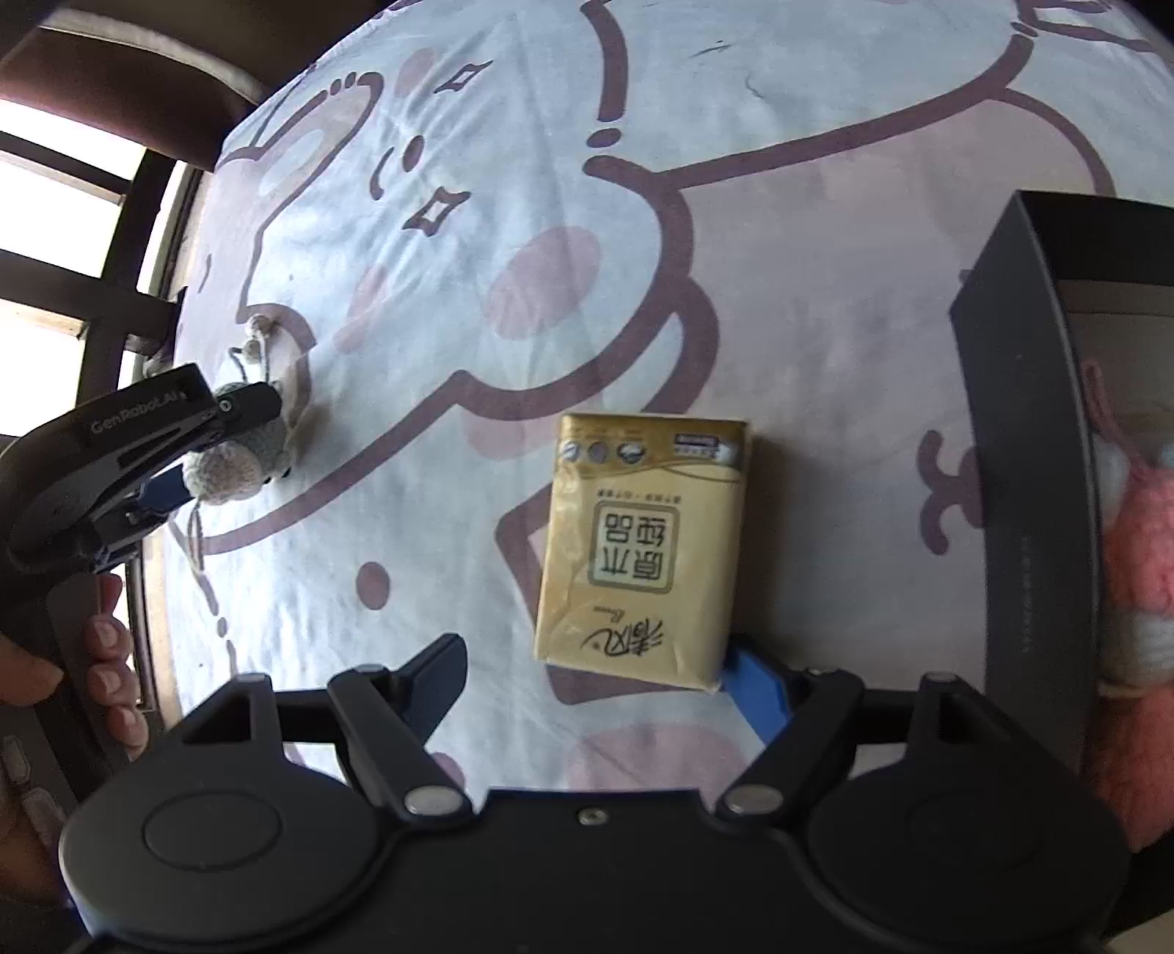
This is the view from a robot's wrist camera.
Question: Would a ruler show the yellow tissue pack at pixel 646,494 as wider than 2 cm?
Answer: Yes.

